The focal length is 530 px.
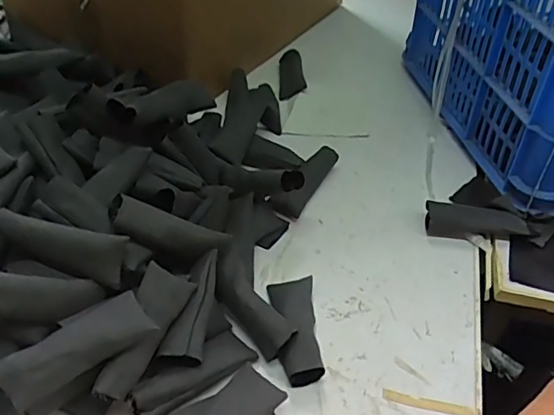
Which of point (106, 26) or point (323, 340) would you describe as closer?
point (323, 340)

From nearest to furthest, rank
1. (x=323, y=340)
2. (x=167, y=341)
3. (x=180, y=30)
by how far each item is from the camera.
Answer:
(x=167, y=341), (x=323, y=340), (x=180, y=30)

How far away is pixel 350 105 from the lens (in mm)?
724

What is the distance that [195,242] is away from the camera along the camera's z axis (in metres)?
0.475

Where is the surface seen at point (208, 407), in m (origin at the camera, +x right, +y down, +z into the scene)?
(-0.052, 0.153, 0.410)

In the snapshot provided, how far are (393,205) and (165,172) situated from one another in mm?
260

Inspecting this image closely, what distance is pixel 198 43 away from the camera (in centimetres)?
67.8

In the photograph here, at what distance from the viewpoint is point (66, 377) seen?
0.389 m

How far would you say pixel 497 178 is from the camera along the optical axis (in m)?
0.606

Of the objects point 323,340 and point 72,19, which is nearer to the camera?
point 323,340

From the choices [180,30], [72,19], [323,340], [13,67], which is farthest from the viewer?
[72,19]

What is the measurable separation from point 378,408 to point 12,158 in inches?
14.97

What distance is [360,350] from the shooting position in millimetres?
469

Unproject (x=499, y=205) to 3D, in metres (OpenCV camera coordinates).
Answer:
(0.245, -0.003, 0.574)

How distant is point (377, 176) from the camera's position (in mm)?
640

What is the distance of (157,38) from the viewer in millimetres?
693

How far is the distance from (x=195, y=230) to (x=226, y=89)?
1.059 ft

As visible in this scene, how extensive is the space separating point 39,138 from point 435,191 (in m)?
0.420

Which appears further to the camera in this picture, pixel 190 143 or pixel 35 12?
pixel 35 12

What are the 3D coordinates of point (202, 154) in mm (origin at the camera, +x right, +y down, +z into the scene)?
(-80, -57, 574)

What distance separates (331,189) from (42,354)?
0.352 m

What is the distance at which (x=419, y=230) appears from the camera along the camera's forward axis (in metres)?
0.578

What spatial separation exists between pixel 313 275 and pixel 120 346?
7.82 inches
